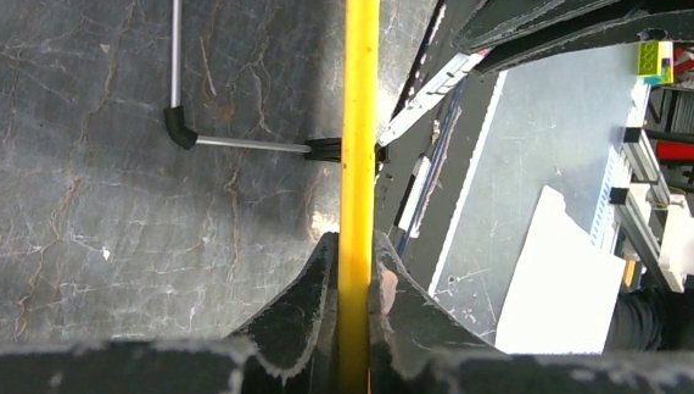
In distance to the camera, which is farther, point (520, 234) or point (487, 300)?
point (520, 234)

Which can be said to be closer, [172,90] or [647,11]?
[647,11]

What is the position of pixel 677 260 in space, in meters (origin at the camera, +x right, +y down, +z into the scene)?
(0.627, 0.120, 0.980)

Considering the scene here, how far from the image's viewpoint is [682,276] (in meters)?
0.989

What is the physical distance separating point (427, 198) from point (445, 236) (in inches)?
1.87

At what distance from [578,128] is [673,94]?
397.5 cm

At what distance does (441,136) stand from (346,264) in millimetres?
392

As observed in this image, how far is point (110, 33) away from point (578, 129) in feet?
2.059

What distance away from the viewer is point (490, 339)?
57.3 centimetres

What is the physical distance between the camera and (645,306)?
1148 mm

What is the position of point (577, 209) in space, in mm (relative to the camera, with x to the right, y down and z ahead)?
(323, 17, 728)

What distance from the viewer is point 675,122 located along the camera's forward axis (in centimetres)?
396.1

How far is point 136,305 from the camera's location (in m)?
0.293

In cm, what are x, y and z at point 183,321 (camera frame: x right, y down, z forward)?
(-9.6, 7.3, 31.4)

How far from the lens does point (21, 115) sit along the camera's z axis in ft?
0.804

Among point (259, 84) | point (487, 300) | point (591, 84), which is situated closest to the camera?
point (259, 84)

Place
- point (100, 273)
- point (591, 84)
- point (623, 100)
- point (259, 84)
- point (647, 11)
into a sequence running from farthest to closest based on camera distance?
point (623, 100), point (591, 84), point (259, 84), point (100, 273), point (647, 11)

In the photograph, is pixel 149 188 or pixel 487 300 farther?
pixel 487 300

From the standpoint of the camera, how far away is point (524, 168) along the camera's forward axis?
60.3 cm

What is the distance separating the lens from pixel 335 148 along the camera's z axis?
377mm

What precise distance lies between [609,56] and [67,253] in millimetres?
782

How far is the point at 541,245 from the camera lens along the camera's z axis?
2.115ft

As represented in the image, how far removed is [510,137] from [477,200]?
93 millimetres
